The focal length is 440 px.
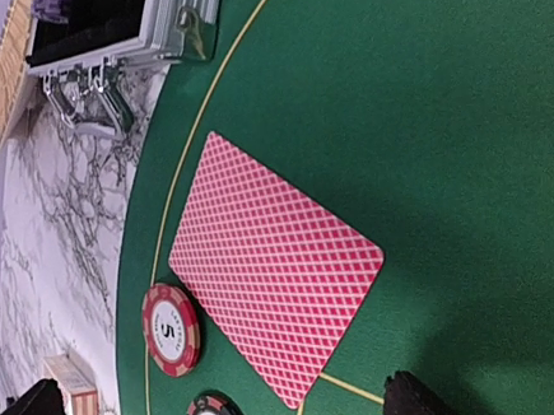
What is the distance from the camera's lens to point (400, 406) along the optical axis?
0.092m

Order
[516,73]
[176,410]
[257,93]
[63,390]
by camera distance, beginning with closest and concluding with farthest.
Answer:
[516,73] → [257,93] → [176,410] → [63,390]

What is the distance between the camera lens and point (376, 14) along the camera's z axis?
4.50 inches

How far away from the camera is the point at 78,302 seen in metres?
0.279

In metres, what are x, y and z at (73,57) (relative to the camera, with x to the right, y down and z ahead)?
(-0.103, -0.076, 0.197)

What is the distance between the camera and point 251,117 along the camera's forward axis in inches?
5.95

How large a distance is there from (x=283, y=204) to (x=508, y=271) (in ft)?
0.239

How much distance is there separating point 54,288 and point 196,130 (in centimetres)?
23.2

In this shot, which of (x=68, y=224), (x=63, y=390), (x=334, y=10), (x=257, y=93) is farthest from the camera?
(x=68, y=224)

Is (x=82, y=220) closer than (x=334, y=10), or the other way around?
(x=334, y=10)

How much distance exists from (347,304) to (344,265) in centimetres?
1.1

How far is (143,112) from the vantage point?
0.698 feet

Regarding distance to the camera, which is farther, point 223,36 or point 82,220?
point 82,220

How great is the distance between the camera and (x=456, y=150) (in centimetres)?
10.0

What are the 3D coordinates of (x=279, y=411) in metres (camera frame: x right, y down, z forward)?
(0.002, 0.070, 0.139)

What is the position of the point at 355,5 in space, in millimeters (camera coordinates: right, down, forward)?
(25, -59, 119)

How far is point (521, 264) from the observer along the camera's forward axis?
88 millimetres

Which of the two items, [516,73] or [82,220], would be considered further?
[82,220]

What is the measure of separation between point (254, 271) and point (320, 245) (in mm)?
31

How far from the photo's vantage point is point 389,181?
11.3cm

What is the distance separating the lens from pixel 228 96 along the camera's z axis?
0.161 meters

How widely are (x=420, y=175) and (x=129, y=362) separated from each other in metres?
0.185
